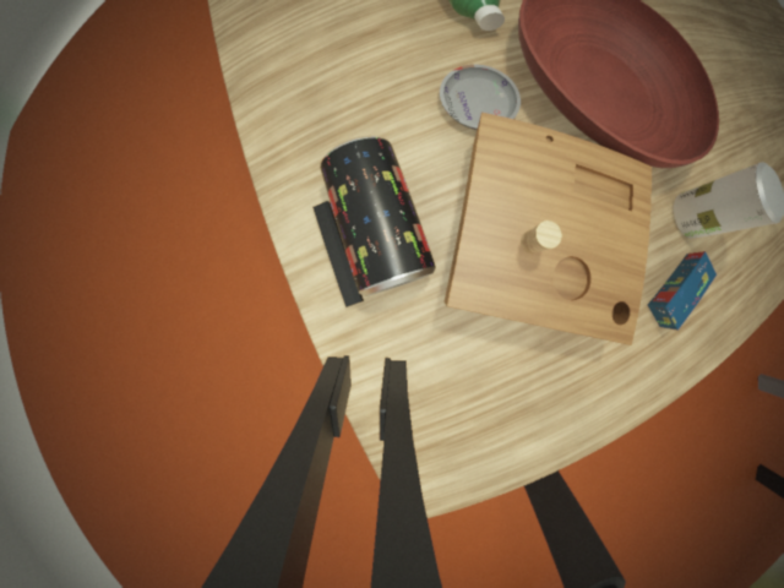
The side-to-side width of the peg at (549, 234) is 1.7 cm.
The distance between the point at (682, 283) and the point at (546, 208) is 17.8 cm.
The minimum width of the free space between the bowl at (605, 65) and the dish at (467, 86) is 2.2 cm.
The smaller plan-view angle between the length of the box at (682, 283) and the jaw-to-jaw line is 43 degrees.
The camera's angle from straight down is 7 degrees.
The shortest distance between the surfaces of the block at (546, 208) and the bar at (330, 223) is 7.3 cm.
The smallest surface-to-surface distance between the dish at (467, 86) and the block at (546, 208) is 1.0 cm.
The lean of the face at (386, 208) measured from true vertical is 68 degrees.
